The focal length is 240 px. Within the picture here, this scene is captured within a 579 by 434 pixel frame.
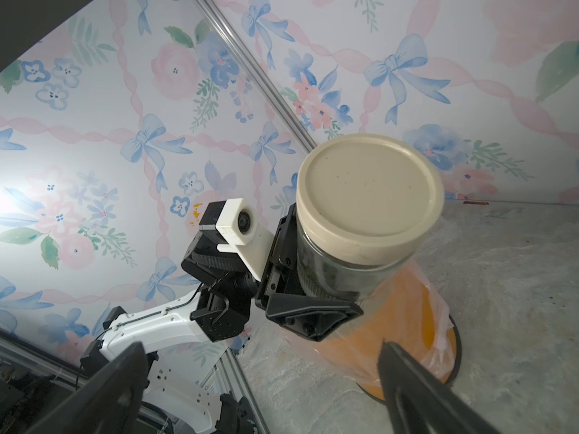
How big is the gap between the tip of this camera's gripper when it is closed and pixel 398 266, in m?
0.094

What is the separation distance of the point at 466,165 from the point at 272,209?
56.8 centimetres

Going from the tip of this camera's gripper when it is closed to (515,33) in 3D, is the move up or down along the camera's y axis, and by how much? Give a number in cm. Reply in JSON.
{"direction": "up", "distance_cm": 30.7}

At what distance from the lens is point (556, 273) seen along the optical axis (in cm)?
45.9

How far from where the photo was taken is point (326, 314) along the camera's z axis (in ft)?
0.705

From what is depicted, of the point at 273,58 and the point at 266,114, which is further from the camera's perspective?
the point at 266,114

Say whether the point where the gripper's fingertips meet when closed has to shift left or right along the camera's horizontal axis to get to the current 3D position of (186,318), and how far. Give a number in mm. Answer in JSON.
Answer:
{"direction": "left", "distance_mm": 136}

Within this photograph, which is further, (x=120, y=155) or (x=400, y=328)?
(x=120, y=155)

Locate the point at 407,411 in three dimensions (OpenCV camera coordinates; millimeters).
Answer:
(39, 61, 85)

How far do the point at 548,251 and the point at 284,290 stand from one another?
530 mm

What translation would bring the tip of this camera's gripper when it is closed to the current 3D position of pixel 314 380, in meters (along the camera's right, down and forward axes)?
(0.066, 0.319, 0.503)

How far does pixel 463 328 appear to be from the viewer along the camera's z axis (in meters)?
0.485

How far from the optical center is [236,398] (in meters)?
0.705

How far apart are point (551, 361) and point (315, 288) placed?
434mm

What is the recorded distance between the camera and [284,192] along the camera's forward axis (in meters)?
0.922

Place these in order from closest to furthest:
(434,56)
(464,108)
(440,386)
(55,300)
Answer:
1. (440,386)
2. (434,56)
3. (464,108)
4. (55,300)

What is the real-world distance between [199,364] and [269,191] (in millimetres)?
624

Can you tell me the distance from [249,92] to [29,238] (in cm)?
73.2

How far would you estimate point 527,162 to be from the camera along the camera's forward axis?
20.55 inches

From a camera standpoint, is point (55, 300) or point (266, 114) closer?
point (55, 300)

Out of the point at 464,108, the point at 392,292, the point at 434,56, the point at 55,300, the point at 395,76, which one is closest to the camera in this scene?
the point at 392,292

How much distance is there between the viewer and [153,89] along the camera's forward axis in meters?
0.659

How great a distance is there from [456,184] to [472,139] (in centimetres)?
13.9

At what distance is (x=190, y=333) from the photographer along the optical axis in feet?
1.082

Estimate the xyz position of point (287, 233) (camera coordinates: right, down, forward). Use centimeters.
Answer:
(-0.3, 1.6, 25.4)

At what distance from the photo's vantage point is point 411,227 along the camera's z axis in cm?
13.1

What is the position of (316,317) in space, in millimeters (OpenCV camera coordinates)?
(23, 85, 223)
